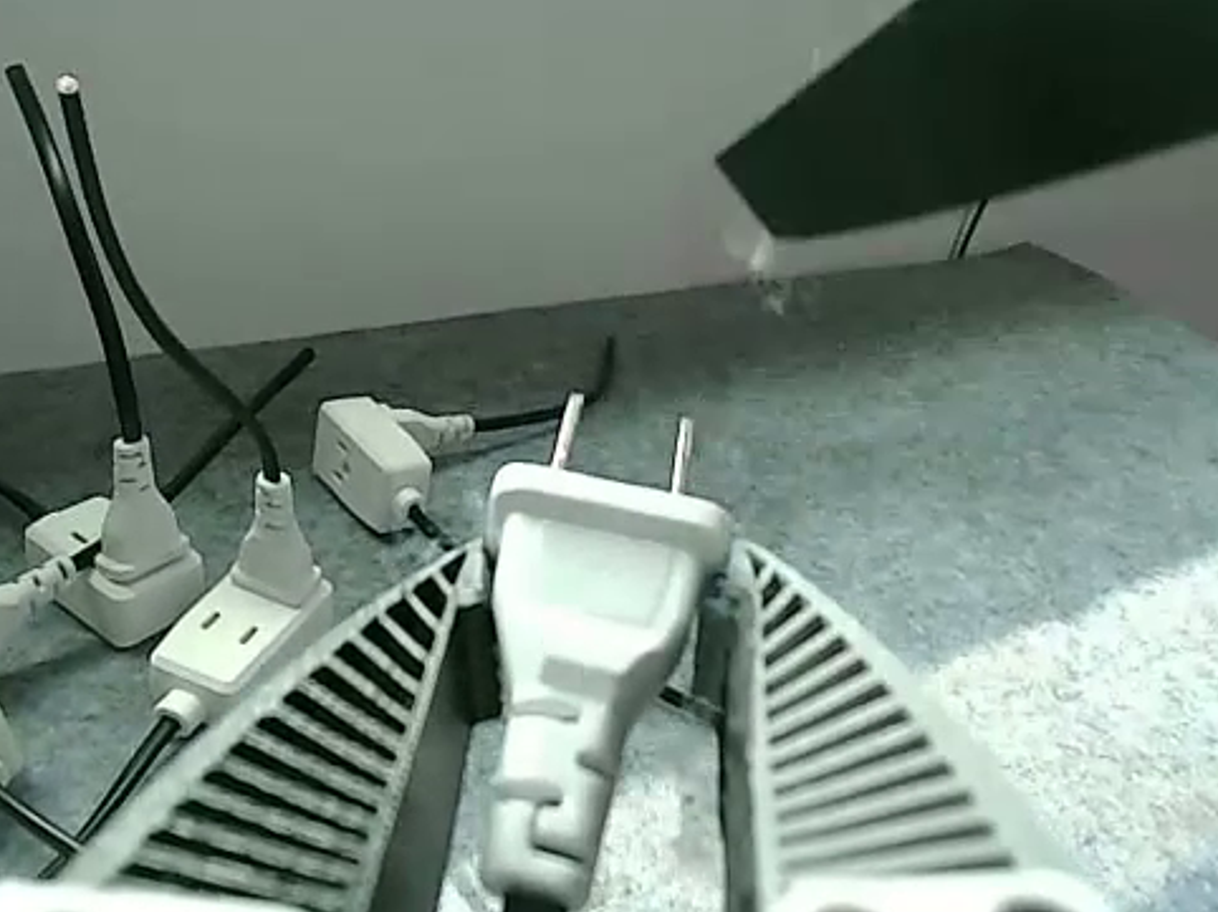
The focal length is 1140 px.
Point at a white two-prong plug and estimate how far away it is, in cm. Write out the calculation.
Pixel: (590, 640)
Edges: (522, 893), (619, 482)
Span in pixels = √((619 - 522)² + (893 - 482)²) = 422 px
Physical span ≈ 4.3 cm
Depth = focal length × physical span / span in pixels = 1140 × 4.3 / 422 = 11.6 cm
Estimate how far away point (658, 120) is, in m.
0.533
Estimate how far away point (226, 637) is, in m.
0.301
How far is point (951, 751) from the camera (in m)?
0.092
